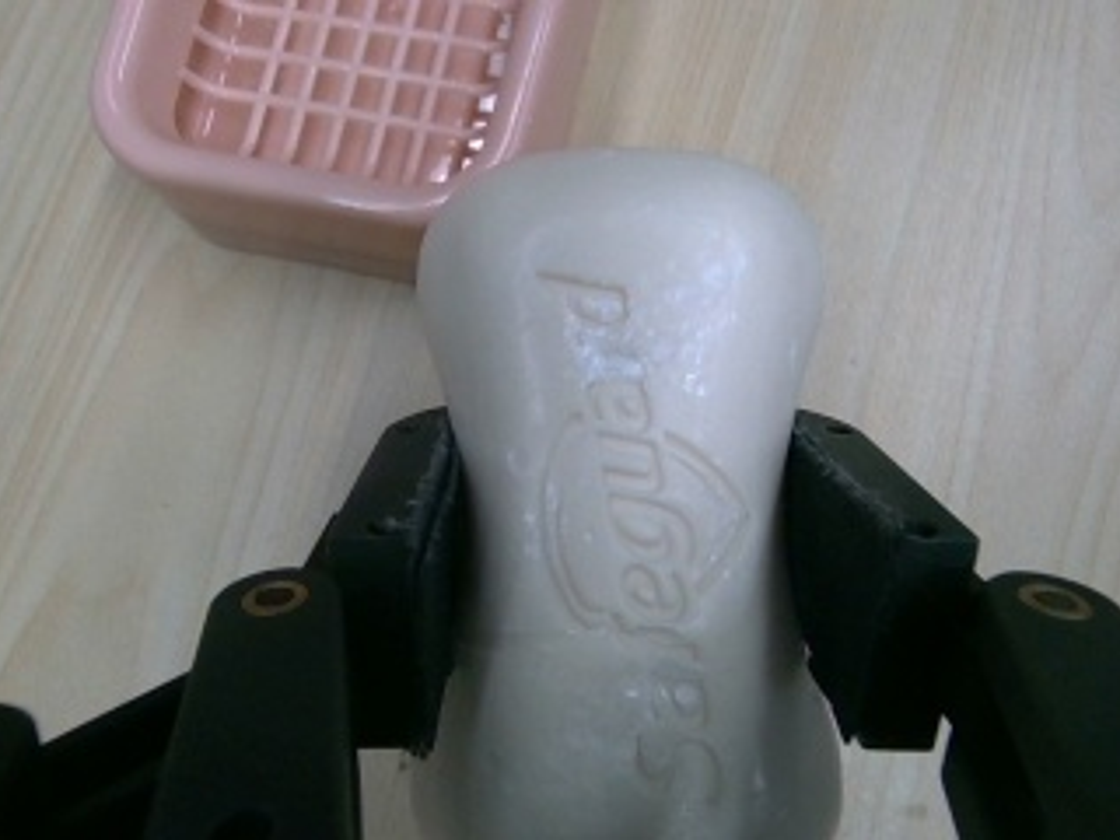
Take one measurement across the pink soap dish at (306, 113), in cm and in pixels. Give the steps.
Real size ~ 8.7 cm
Edge pixels: (103, 138), (561, 138)
Size in pixels = 561 - 103 = 458 px
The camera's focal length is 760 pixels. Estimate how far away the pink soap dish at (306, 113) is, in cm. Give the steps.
Depth = focal length * real size / size in pixels = 760 * 8.7 / 458 = 14.4 cm
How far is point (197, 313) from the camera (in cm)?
16.8
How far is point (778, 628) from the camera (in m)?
0.08
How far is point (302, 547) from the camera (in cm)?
15.9
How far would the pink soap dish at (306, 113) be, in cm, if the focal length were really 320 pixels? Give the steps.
Depth = focal length * real size / size in pixels = 320 * 8.7 / 458 = 6.1 cm
